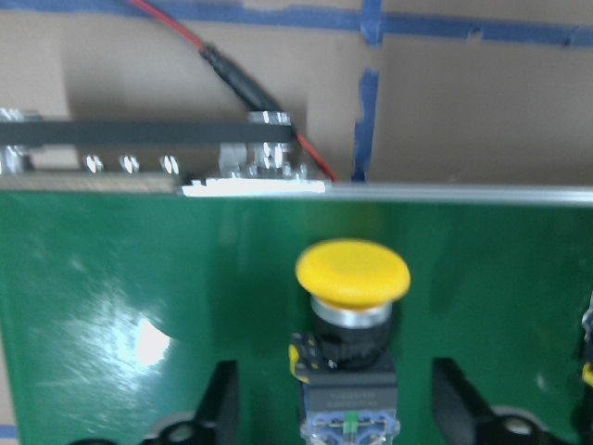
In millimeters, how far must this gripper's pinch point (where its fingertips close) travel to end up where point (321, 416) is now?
16

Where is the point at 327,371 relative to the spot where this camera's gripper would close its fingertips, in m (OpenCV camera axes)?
(-0.002, -0.002, 0.001)

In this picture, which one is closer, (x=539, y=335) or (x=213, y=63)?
(x=539, y=335)

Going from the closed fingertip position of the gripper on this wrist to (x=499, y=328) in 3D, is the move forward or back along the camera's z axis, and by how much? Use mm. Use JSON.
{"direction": "forward", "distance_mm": 20}

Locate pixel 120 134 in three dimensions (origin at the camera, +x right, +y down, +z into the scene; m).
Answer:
(-0.068, -0.034, 0.164)

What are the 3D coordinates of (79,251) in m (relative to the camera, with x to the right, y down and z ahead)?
(-0.083, 0.010, 0.162)

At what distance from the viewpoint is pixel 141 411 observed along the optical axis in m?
0.181

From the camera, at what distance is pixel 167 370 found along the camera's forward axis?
0.580ft

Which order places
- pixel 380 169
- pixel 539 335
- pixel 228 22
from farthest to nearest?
pixel 380 169, pixel 228 22, pixel 539 335

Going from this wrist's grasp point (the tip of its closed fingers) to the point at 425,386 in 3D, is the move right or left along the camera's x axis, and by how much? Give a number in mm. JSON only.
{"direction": "right", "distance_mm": 42}

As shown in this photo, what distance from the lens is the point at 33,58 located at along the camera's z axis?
20.9 centimetres

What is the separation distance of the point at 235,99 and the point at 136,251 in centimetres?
9.7

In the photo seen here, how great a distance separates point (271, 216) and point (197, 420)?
0.247 ft

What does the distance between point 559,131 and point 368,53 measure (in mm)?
113

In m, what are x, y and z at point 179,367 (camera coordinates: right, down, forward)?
(-0.049, 0.059, 0.177)

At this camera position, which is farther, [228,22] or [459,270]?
[228,22]

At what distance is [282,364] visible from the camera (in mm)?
179

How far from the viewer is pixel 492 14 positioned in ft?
0.706

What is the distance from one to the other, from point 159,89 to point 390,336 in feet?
0.531

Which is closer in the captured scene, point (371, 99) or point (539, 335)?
point (539, 335)

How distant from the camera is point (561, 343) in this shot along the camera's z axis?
0.184 m

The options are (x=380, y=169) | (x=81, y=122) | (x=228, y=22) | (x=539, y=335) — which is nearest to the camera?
(x=81, y=122)

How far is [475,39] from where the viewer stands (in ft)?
0.714

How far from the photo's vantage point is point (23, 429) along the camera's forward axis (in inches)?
7.11

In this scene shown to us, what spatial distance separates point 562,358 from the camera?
186 mm

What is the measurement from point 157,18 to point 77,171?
0.093 metres

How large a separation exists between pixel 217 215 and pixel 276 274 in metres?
0.033
